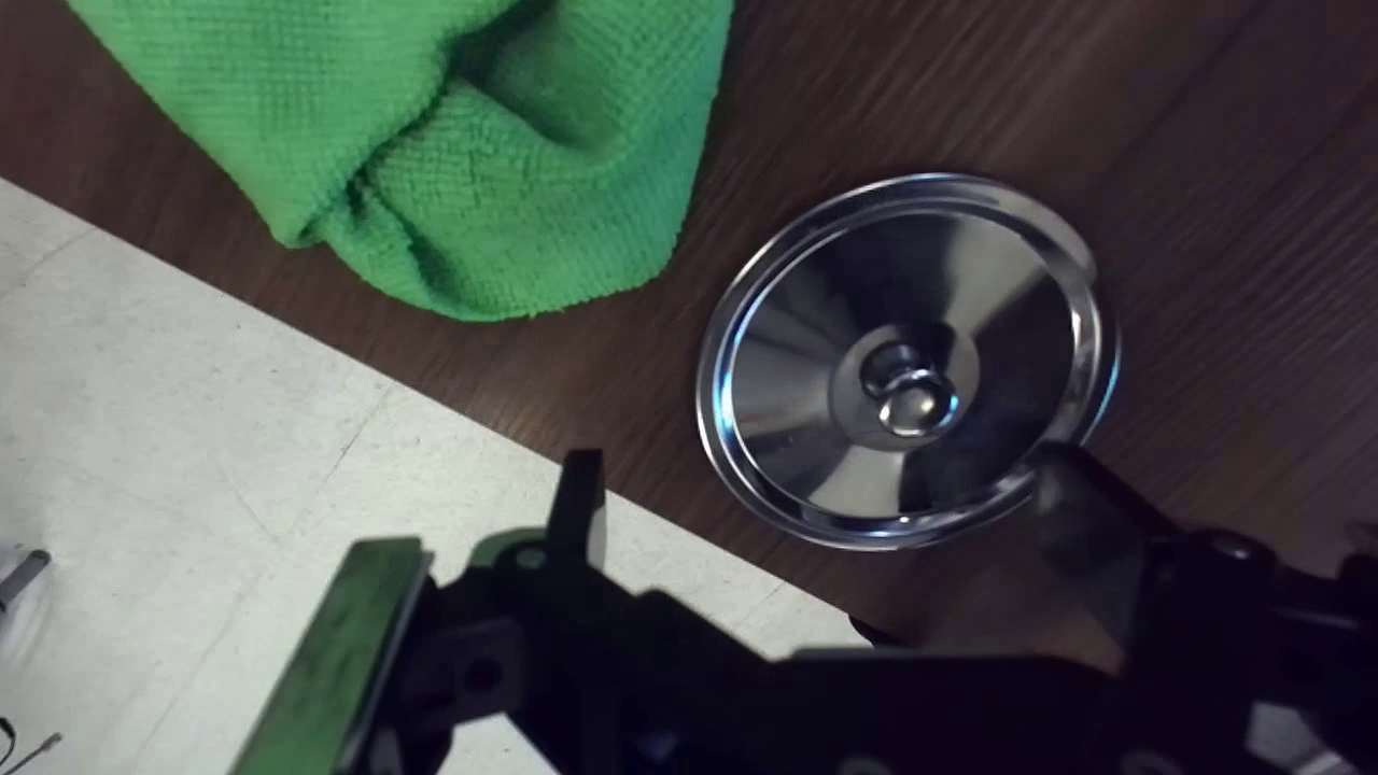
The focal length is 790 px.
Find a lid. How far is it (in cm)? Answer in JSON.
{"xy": [911, 351], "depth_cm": 18.3}
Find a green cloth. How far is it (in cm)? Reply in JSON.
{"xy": [457, 136], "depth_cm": 14.4}
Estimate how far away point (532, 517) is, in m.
1.072
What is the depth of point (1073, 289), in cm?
17.7
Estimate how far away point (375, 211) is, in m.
0.154
